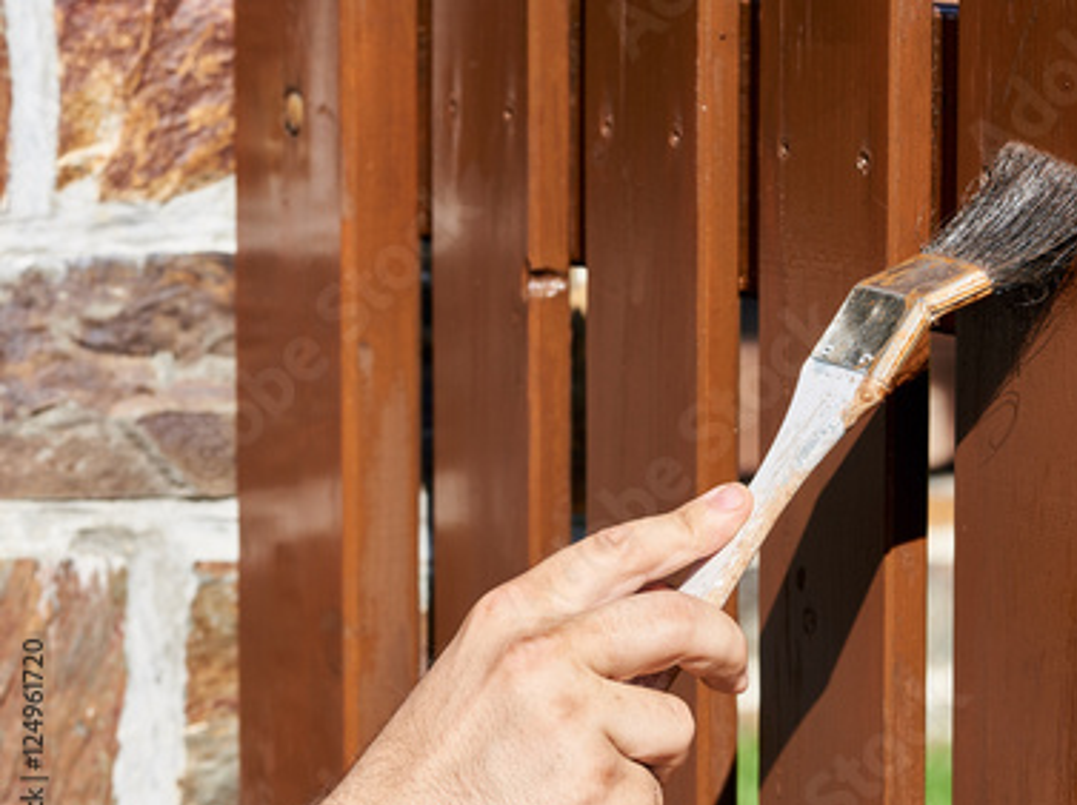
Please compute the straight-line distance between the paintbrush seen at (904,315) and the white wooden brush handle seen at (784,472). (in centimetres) My estimate is 6.7 cm.
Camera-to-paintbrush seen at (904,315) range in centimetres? Roughly 92.3 cm.
